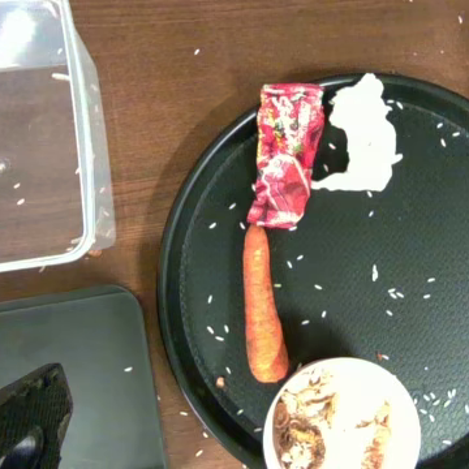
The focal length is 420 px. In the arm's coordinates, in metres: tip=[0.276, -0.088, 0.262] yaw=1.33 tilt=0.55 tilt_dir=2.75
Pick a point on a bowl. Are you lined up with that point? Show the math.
Bowl: at (365, 384)
Spot straight below the gripper: (249, 302)
Offset right in the image: about 0.096 m
Offset up in the image: about -0.067 m
Image right, in the arm's axes = (cos(yaw), sin(yaw)) = (cos(1.33), sin(1.33)) = (0.238, 0.971)
Image up, in the arm's axes = (-sin(yaw), cos(yaw)) = (-0.971, 0.238)
Move = offset right * image right + offset up * image up = 0.096 * (0.238, 0.971) + (-0.067) * (-0.971, 0.238) = (0.088, 0.077) m
Target = tip + move = (0.276, -0.088) + (0.088, 0.077) = (0.364, -0.011) m
Length of the move = sqrt(0.088^2 + 0.077^2) = 0.117 m
Lined up (within 0.02 m)? 0.117 >= 0.02, so no
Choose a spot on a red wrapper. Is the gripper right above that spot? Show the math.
Red wrapper: at (291, 115)
Spot straight below the gripper: (249, 302)
Offset right in the image: about 0.032 m
Offset up in the image: about 0.153 m
Image right, in the arm's axes = (cos(yaw), sin(yaw)) = (cos(1.33), sin(1.33)) = (0.238, 0.971)
Image up, in the arm's axes = (-sin(yaw), cos(yaw)) = (-0.971, 0.238)
Move = offset right * image right + offset up * image up = 0.032 * (0.238, 0.971) + 0.153 * (-0.971, 0.238) = (-0.141, 0.067) m
Target = tip + move = (0.276, -0.088) + (-0.141, 0.067) = (0.135, -0.021) m
Length of the move = sqrt((-0.141)^2 + 0.067^2) = 0.156 m
Lined up (within 0.02 m)? 0.156 >= 0.02, so no
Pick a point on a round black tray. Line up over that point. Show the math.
Round black tray: at (464, 228)
Spot straight below the gripper: (249, 302)
Offset right in the image: about 0.195 m
Offset up in the image: about 0.064 m
Image right, in the arm's axes = (cos(yaw), sin(yaw)) = (cos(1.33), sin(1.33)) = (0.238, 0.971)
Image up, in the arm's axes = (-sin(yaw), cos(yaw)) = (-0.971, 0.238)
Move = offset right * image right + offset up * image up = 0.195 * (0.238, 0.971) + 0.064 * (-0.971, 0.238) = (-0.016, 0.205) m
Target = tip + move = (0.276, -0.088) + (-0.016, 0.205) = (0.260, 0.117) m
Length of the move = sqrt((-0.016)^2 + 0.205^2) = 0.206 m
Lined up before the move (within 0.02 m)? 0.206 >= 0.02, so no
